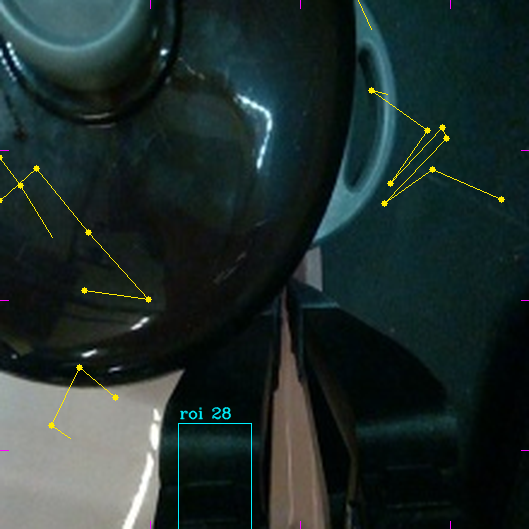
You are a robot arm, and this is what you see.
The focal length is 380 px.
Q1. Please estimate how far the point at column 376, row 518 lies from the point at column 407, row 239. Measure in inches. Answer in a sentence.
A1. The distance of the point at column 376, row 518 from the point at column 407, row 239 is about 4.6 in.

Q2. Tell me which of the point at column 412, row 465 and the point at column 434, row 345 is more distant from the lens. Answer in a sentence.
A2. In terms of distance to the camera, between the point at column 412, row 465 and the point at column 434, row 345 the larger belongs to the point at column 434, row 345.

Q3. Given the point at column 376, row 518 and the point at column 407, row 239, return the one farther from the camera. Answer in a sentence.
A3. As for the point at column 376, row 518 and the point at column 407, row 239, the farther away is the point at column 407, row 239.

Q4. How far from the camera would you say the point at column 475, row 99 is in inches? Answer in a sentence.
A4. The estimated depth of the point at column 475, row 99 from the camera is 6.6 in.

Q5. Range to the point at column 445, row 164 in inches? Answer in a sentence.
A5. From where the picture was taken, the point at column 445, row 164 is about 6.6 in away.

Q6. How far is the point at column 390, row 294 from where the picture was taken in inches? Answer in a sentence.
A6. Relative to the camera, the point at column 390, row 294 sits at a depth of 6.6 in.

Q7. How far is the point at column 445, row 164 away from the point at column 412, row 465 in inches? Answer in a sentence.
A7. Measured point to point, the point at column 445, row 164 and the point at column 412, row 465 are 5.0 in apart.

